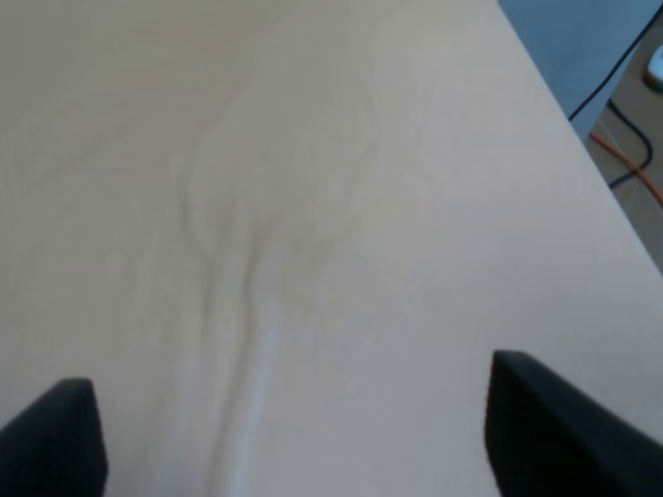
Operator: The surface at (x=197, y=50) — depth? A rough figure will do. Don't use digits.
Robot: fifty-one centimetres
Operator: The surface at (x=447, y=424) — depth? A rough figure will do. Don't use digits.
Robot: thirty-six centimetres
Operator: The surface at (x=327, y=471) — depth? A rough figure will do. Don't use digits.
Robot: thirty-five centimetres
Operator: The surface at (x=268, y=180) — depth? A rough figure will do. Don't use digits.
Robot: forty-five centimetres
